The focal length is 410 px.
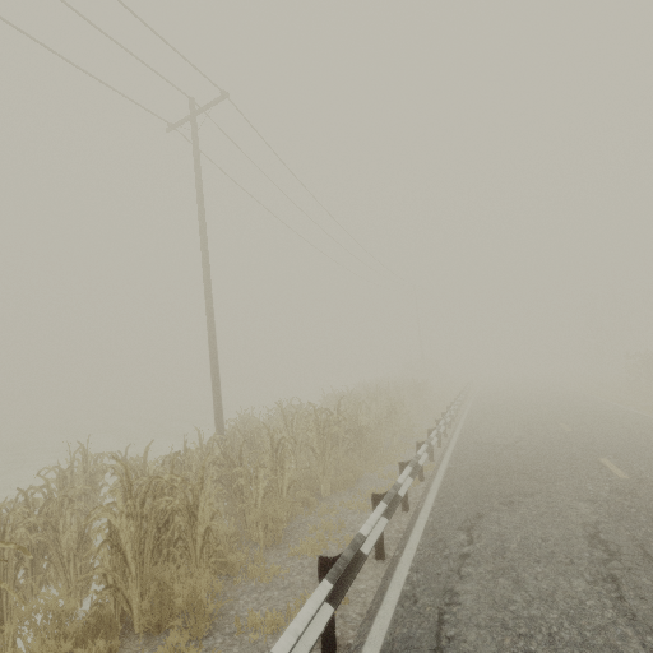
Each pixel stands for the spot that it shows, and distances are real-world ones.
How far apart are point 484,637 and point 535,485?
512 centimetres

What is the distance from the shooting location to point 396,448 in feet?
42.5

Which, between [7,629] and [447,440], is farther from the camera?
[447,440]

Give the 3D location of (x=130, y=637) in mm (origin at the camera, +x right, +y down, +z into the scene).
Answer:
(-2141, 3417, 4353)

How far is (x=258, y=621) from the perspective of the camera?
442 centimetres

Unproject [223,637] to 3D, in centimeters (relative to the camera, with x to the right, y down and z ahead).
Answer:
(-110, 335, 427)

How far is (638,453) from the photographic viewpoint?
1021cm

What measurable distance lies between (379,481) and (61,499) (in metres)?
6.59

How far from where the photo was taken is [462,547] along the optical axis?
5655 millimetres

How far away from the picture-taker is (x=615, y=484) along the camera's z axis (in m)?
7.86

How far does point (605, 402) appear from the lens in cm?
2223

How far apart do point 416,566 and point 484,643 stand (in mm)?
1609

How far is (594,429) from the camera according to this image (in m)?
13.8

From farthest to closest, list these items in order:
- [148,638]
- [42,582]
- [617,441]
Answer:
1. [617,441]
2. [42,582]
3. [148,638]

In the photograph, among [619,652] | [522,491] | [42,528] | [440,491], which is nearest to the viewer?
[619,652]

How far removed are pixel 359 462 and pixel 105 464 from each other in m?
6.39

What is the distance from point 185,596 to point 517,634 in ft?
10.8

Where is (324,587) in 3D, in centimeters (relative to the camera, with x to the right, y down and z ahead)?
(-2, 219, 334)

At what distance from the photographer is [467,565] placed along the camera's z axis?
5136 millimetres

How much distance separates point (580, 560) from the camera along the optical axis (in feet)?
16.5

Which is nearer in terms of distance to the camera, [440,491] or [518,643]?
[518,643]

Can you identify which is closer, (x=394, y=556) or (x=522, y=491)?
(x=394, y=556)

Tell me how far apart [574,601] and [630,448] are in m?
8.58
